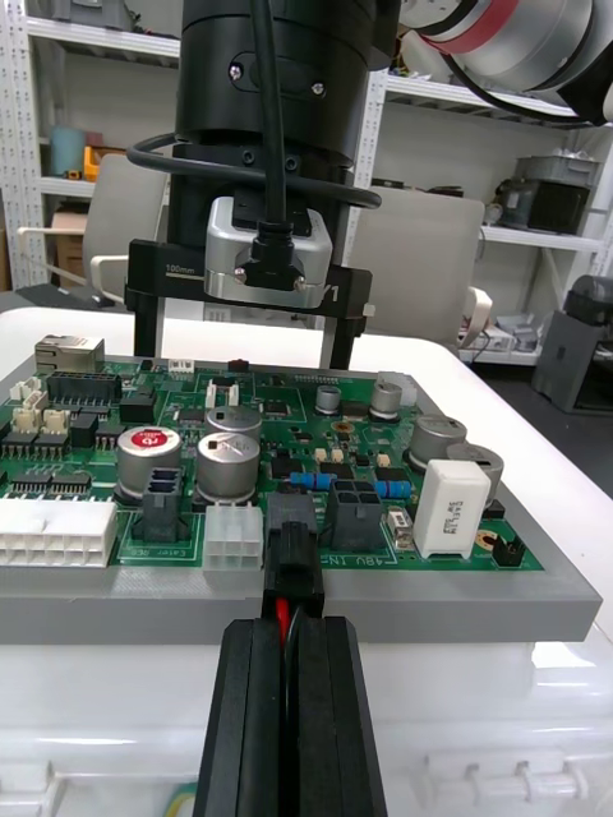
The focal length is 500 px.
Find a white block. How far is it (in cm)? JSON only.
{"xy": [448, 504], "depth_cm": 12.9}
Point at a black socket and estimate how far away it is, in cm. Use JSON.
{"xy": [293, 512], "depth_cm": 13.0}
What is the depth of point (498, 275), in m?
3.114
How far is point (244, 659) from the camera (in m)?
0.092
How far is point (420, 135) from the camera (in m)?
2.819
